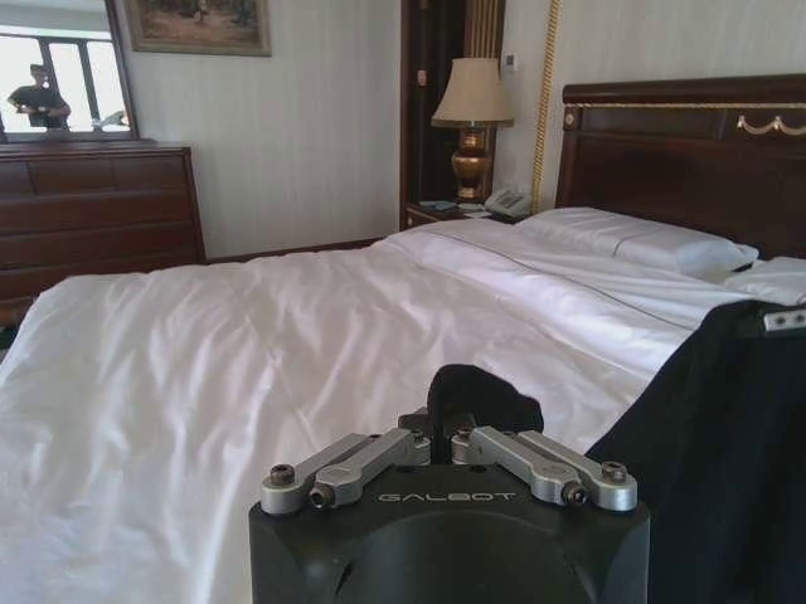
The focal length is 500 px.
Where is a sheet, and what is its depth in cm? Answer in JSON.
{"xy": [158, 389], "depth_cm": 88.5}
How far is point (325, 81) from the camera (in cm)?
339.5
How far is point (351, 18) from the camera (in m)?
3.335
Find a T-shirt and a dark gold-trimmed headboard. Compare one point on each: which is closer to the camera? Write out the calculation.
T-shirt: pixel (34, 97), depth ≈ 267.5 cm
Dark gold-trimmed headboard: pixel (695, 154), depth ≈ 178.7 cm
Compare the depths: 178.7 < 267.5
Answer: dark gold-trimmed headboard
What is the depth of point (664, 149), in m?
1.889
